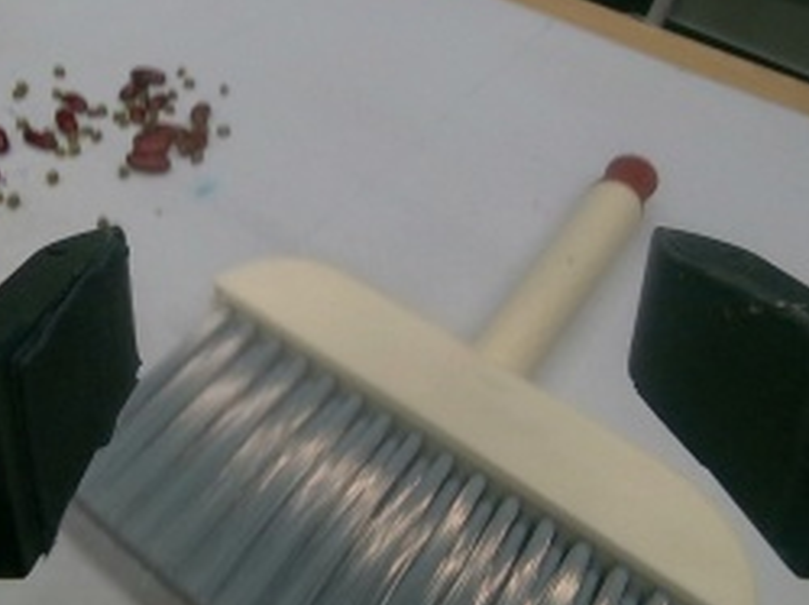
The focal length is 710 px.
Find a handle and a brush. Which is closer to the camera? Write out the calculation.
Handle: at (554, 286), depth ≈ 26.1 cm
Brush: at (347, 480), depth ≈ 19.2 cm
Comparison: 19.2 < 26.1
Answer: brush
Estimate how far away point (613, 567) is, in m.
0.182
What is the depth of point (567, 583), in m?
0.177
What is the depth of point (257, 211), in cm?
27.3
